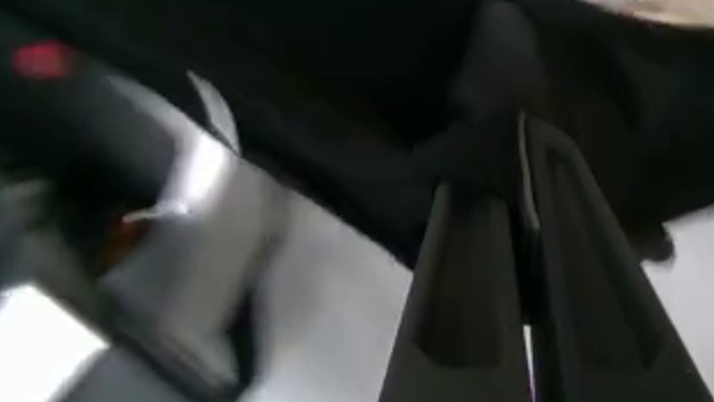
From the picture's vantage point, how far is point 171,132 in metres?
0.620

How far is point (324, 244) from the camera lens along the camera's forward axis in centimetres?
89.4

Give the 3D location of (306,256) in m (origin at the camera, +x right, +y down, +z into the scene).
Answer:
(-0.057, 0.064, 0.893)

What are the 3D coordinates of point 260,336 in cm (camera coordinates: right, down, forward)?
(-8.2, 11.6, 66.5)

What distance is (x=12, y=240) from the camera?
0.387m

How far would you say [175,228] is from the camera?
623 mm

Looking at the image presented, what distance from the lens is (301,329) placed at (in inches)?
35.30

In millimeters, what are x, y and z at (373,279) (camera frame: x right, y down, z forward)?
(21, 93, 902)

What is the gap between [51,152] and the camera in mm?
630

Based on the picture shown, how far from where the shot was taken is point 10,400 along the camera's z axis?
1.242 ft

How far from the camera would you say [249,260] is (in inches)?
25.46

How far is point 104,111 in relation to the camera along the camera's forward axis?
61.3 centimetres
